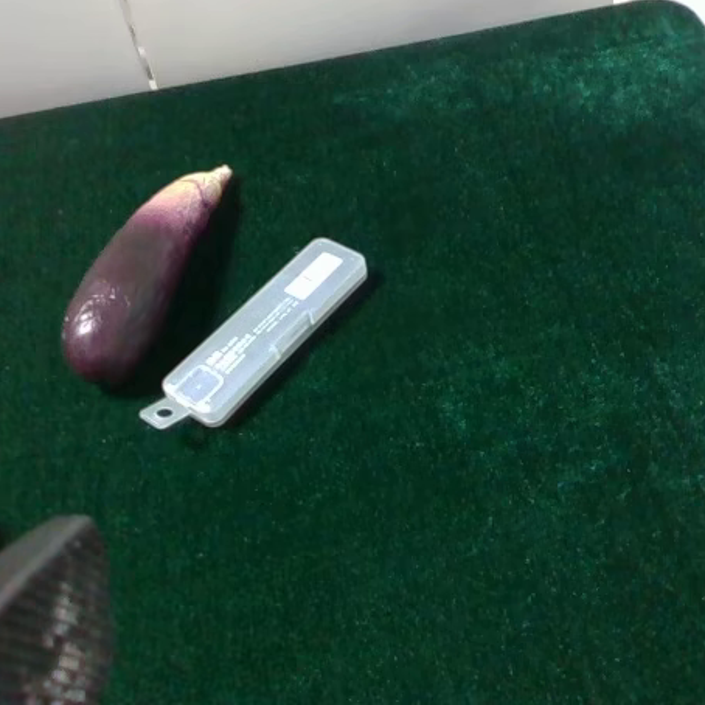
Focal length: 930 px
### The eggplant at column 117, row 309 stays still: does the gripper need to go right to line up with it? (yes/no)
no

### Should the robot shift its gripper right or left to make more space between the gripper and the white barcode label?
right

